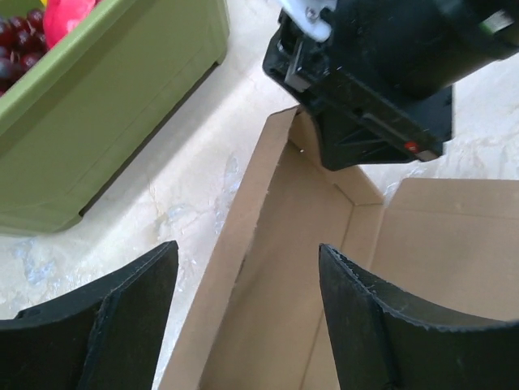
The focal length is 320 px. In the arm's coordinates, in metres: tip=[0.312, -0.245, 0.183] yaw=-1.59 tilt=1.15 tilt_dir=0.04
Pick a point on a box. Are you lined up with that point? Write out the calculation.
Box: pixel (442, 241)
Where the gripper would land if lowered straight down: (266, 266)
Offset right in the picture ≈ 0.133 m
Offset up in the picture ≈ 0.020 m
Picture right, in the arm's axes = (cos(yaw), sin(yaw)) = (cos(-1.59), sin(-1.59)) = (-0.019, -1.000)
Picture up, in the arm's axes = (-sin(yaw), cos(yaw)) = (1.000, -0.019)
Move = offset right × picture right + offset up × picture up = 0.133 × (-0.019, -1.000) + 0.020 × (1.000, -0.019) = (0.017, -0.133) m
Goal = tip + move = (0.312, -0.245) + (0.017, -0.133) = (0.329, -0.378) m
Distance to move = √(0.017² + (-0.133)²) = 0.134 m
Lined up (within 0.02 m)? 0.134 ≥ 0.02, so no
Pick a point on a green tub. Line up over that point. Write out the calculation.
Green tub: pixel (79, 113)
Where the gripper would land if lowered straight down: (266, 266)
Offset right in the picture ≈ -0.143 m
Offset up in the picture ≈ 0.114 m
Picture right, in the arm's axes = (cos(yaw), sin(yaw)) = (cos(-1.59), sin(-1.59)) = (-0.019, -1.000)
Picture up, in the arm's axes = (-sin(yaw), cos(yaw)) = (1.000, -0.019)
Move = offset right × picture right + offset up × picture up = -0.143 × (-0.019, -1.000) + 0.114 × (1.000, -0.019) = (0.117, 0.141) m
Goal = tip + move = (0.312, -0.245) + (0.117, 0.141) = (0.429, -0.104) m
Distance to move = √(0.117² + 0.141²) = 0.183 m
Lined up before moving (within 0.02 m)? 0.183 ≥ 0.02, so no
